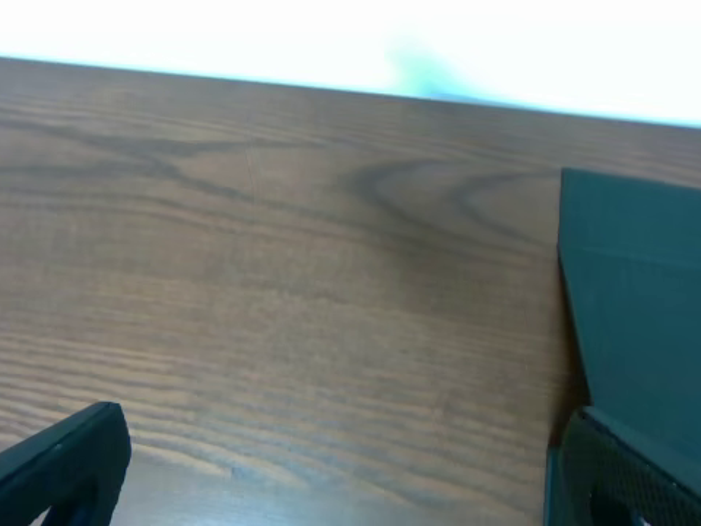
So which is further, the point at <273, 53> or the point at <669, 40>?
The point at <273, 53>

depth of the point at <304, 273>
About 39.9 centimeters

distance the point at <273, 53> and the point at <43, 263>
About 28.2 centimeters

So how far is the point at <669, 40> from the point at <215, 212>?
About 40.1 centimeters

